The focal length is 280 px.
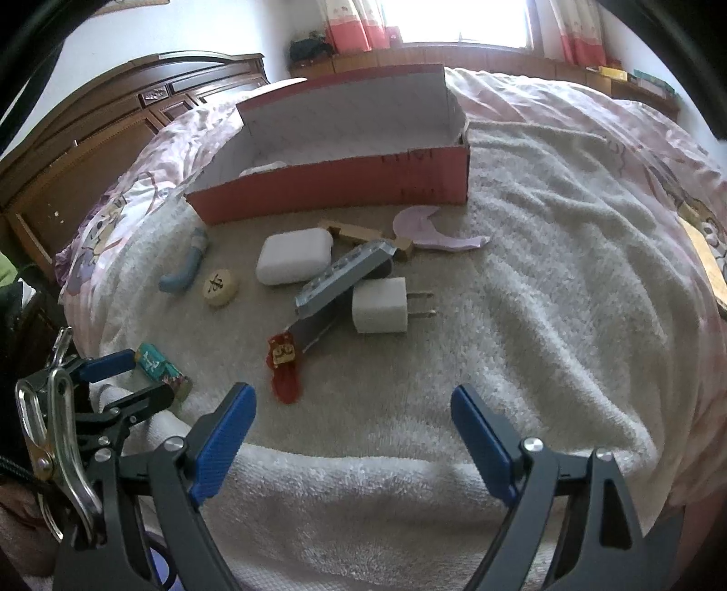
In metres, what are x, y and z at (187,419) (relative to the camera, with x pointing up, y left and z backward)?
(-0.074, 0.111, -0.155)

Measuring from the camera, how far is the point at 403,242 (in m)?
0.177

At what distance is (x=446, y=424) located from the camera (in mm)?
124

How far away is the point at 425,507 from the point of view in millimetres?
90

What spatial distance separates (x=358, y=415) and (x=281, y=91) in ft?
1.205

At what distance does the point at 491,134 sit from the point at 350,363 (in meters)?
0.309

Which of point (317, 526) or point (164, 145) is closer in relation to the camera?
point (317, 526)

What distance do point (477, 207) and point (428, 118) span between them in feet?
0.557

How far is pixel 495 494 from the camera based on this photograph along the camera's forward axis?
63 mm

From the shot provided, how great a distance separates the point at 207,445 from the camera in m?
0.070

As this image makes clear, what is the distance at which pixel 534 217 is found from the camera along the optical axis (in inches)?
6.94

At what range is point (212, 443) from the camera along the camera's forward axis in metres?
0.072

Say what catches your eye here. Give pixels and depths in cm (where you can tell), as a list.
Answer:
- lighter [161, 369]: 17.1 cm
- red charm [285, 368]: 15.2 cm
- lilac crescent [425, 227]: 18.9 cm
- wooden headboard [91, 150]
- white plug adapter [382, 306]: 14.1 cm

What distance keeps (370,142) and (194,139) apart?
1.935 feet

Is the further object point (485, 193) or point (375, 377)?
point (485, 193)

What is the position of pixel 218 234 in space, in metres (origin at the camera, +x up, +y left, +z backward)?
(0.079, 0.139, -0.260)

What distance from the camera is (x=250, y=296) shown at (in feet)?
0.656

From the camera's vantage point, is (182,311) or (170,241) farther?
(170,241)
